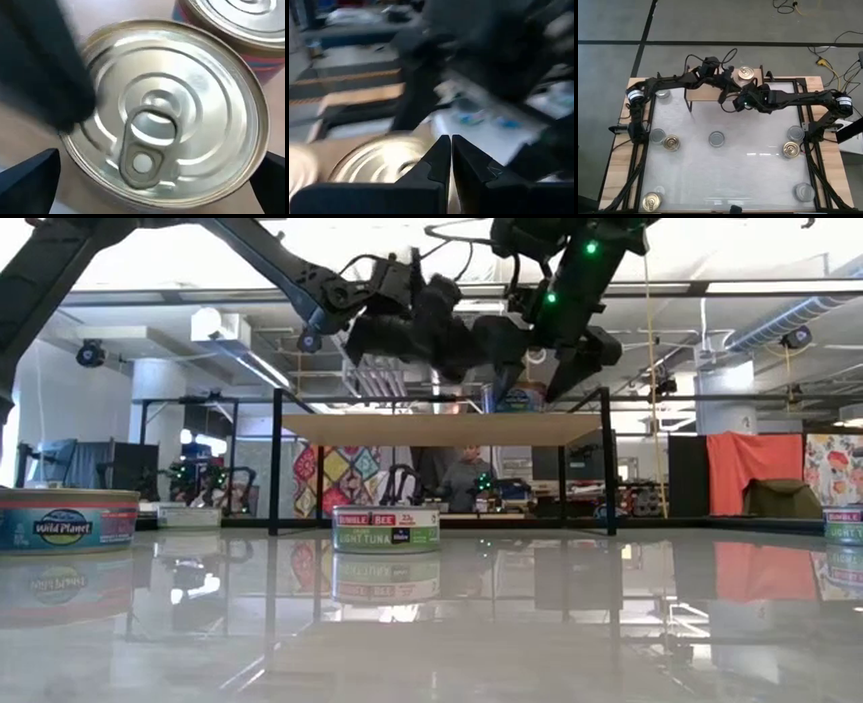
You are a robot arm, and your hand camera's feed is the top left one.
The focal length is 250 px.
Question: Vertically, in the tool's frame, how far is it from the tool tip's line to the dark blurred bar at (35, 72)? Answer in cm. Leave out the unit. Count down as positive.
Answer: -4.6

Question: Am I to the right of the dark blurred bar at (35, 72), meaning I should slide left? Reply YES or NO.
Answer: YES

